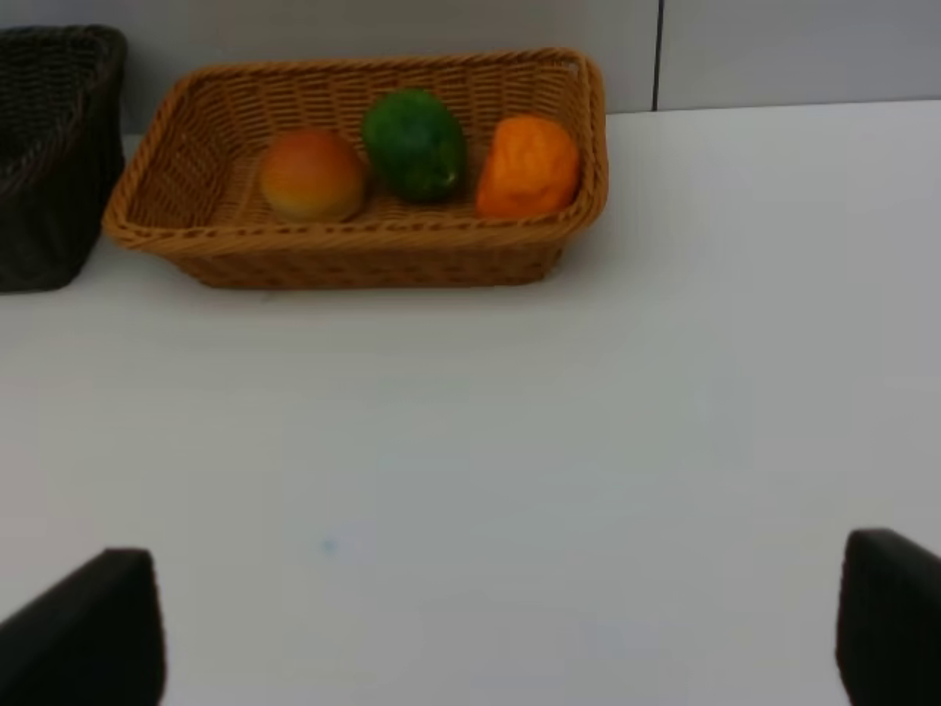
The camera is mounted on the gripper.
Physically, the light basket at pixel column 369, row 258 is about 303 mm in length.
